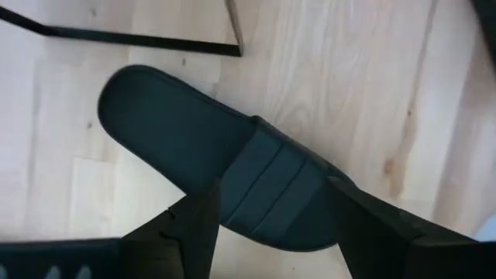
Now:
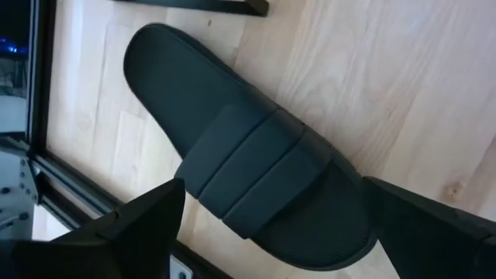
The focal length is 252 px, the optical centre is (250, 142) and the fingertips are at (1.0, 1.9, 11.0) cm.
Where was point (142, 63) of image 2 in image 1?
[122, 104]
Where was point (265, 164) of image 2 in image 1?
[285, 178]
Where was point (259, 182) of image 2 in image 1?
[282, 193]
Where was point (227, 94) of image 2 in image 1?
[230, 126]
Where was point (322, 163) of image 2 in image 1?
[324, 172]
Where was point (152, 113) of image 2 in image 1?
[138, 154]
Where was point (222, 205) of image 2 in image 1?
[252, 220]
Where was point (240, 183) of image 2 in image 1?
[266, 197]
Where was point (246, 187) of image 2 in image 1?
[271, 199]
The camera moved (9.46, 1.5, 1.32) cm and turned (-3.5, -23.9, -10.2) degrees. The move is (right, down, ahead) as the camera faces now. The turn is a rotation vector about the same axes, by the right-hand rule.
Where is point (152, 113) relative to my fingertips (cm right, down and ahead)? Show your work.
In image 1: (138, 154)
Lens distortion: small
Corrected for the turn = (138, 154) rotated by (3.5, 23.9, 10.2) degrees = (250, 129)
Disparity in x = 250 - 152 = 98 px
Pixels from centre = 250 - 250 = 0 px
Depth = (focal length * move right - pixels from centre * move ahead) / disparity = (252 * 9.46 - 0 * 1.32) / 98 = (2383.92 - 0) / 98 = 2383.92 / 98 = 24.3 cm
Right of the camera = (x - centre x) * depth / focal length = (152 - 250) * 24.3 / 252 = -9.5 cm
Down from the camera = (y - centre y) * depth / focal length = (113 - 142) * 24.3 / 252 = -2.8 cm
From the fingertips = (right, down, depth) - fingertips = (-9.5, -2.8, 24.3) - (1.0, 1.9, 11.0) = (-10.5, -4.7, 13.3) cm
Between the fingers? no
